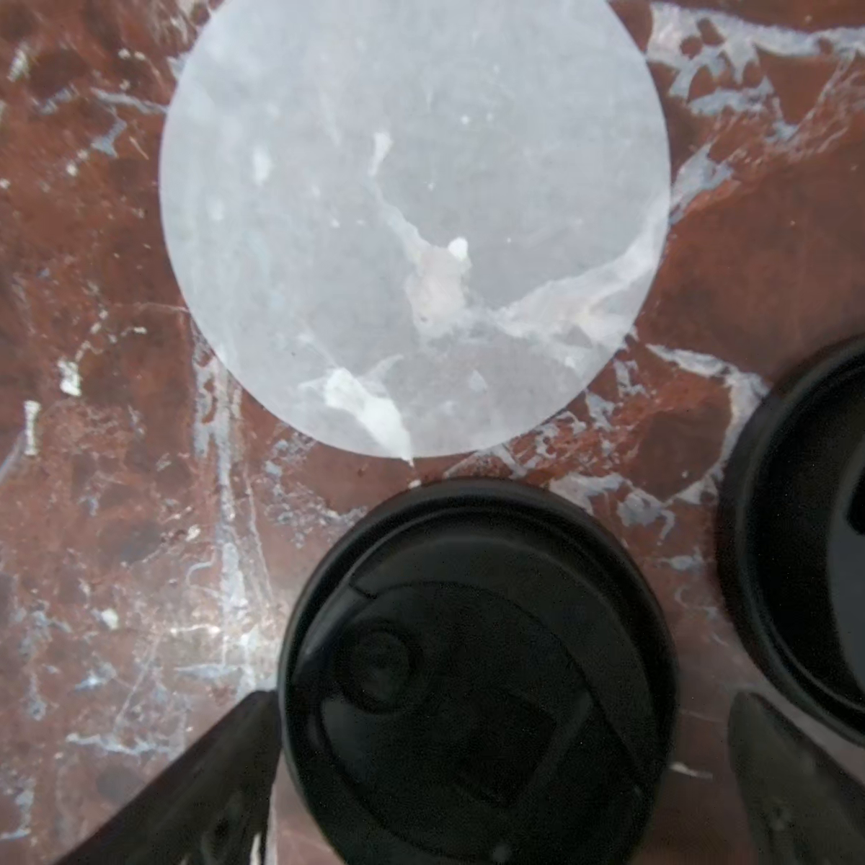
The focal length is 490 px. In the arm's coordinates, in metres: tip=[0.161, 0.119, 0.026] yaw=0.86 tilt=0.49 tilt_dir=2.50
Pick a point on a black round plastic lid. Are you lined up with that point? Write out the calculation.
Black round plastic lid: pixel (476, 659)
Where the gripper would land: (504, 702)
Offset right in the image ≈ -0.006 m
Offset up in the image ≈ 0.008 m
Image right, in the arm's axes = (cos(yaw), sin(yaw)) = (cos(0.86), sin(0.86)) = (0.652, 0.758)
Image up, in the arm's axes = (-sin(yaw), cos(yaw)) = (-0.758, 0.652)
Move = offset right * image right + offset up * image up = -0.006 * (0.652, 0.758) + 0.008 * (-0.758, 0.652) = (-0.010, 0.001) m
New position = tip + move = (0.161, 0.119) + (-0.010, 0.001) = (0.151, 0.120) m
Distance to move = sqrt((-0.010)^2 + 0.001^2) = 0.010 m
Lined up (within 0.02 m)? 0.010 < 0.02, so yes
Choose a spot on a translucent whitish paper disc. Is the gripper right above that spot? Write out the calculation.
Translucent whitish paper disc: pixel (417, 225)
Where the gripper would land: (504, 702)
Offset right in the image ≈ -0.022 m
Offset up in the image ≈ 0.097 m
Image right, in the arm's axes = (cos(yaw), sin(yaw)) = (cos(0.86), sin(0.86)) = (0.652, 0.758)
Image up, in the arm's axes = (-sin(yaw), cos(yaw)) = (-0.758, 0.652)
Move = offset right * image right + offset up * image up = -0.022 * (0.652, 0.758) + 0.097 * (-0.758, 0.652) = (-0.088, 0.047) m
New position = tip + move = (0.161, 0.119) + (-0.088, 0.047) = (0.073, 0.166) m
Distance to move = sqrt((-0.088)^2 + 0.047^2) = 0.100 m
Lined up (within 0.02 m)? 0.100 >= 0.02, so no
